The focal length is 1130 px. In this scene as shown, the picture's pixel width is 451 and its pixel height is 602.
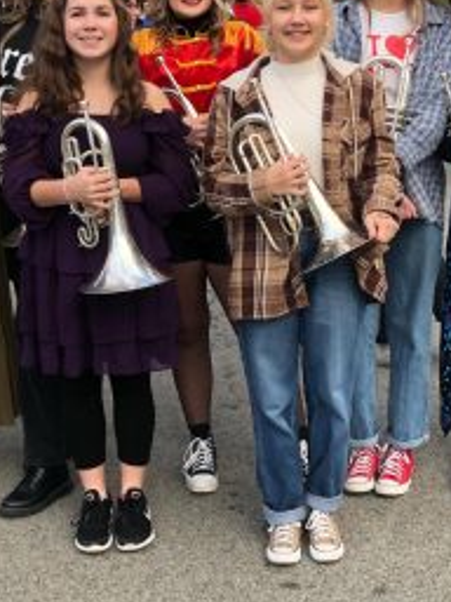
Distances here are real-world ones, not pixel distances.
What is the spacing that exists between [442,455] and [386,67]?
162 centimetres

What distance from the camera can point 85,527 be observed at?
12.9 feet

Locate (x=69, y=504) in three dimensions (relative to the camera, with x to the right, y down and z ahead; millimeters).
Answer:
(-601, 778, 4340)

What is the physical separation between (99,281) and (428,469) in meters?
1.68

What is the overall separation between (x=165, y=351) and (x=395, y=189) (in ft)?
3.09

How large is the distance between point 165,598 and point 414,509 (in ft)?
3.53

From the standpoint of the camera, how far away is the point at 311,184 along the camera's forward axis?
11.5 ft

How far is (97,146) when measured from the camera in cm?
360

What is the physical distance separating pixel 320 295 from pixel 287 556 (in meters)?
0.87

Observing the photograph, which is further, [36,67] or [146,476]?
[146,476]

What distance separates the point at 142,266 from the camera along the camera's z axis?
3.64m

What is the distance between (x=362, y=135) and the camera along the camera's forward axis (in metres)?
3.71

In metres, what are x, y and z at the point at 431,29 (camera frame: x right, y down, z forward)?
(0.71, -0.95, 3.97)

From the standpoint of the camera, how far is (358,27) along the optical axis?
411 centimetres

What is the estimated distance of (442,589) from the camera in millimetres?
3650

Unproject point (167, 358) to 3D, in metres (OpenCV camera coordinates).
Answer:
(-0.20, 0.20, 3.87)

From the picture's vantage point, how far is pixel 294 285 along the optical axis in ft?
12.1

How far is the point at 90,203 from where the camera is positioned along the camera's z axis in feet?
11.5

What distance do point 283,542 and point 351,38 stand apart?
1.80 m

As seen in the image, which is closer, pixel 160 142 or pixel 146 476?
pixel 160 142
